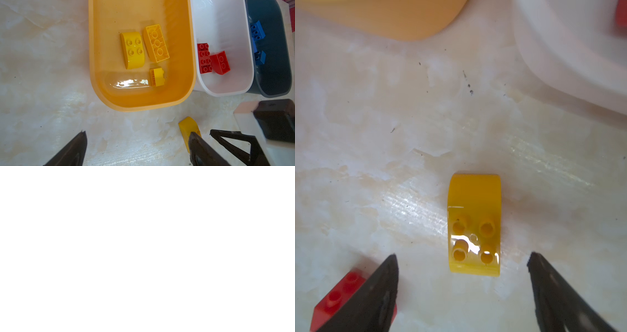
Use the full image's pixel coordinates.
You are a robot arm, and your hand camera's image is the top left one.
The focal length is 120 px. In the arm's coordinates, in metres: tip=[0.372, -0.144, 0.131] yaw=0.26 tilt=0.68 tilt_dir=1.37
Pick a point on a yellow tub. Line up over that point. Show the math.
Yellow tub: at (91, 40)
Spot straight below the gripper: (113, 111)
Gap right in the picture: about -0.039 m
Gap up in the picture: about 0.090 m
Picture right, in the arm's axes = (cos(yaw), sin(yaw)) = (cos(0.26), sin(0.26)) = (0.966, 0.257)
Picture up, in the arm's axes = (-sin(yaw), cos(yaw)) = (-0.257, 0.966)
Move = gap right * picture right + gap up * picture up = -0.039 * (0.966, 0.257) + 0.090 * (-0.257, 0.966) = (-0.061, 0.077) m
Goal = tip + move = (0.372, -0.144) + (-0.061, 0.077) = (0.311, -0.067) m
Length of the move = sqrt((-0.061)^2 + 0.077^2) = 0.098 m
Lined up to begin with (within 0.02 m)? 0.098 >= 0.02, so no
